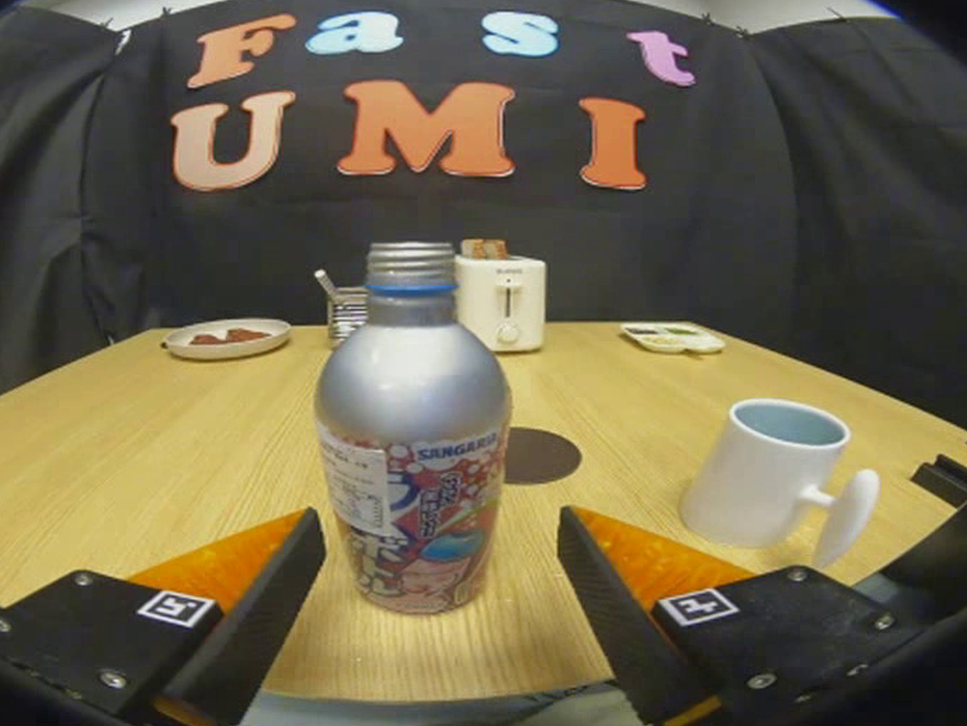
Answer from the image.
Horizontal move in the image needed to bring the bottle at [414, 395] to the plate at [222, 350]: left.
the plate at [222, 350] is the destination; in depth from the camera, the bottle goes farther
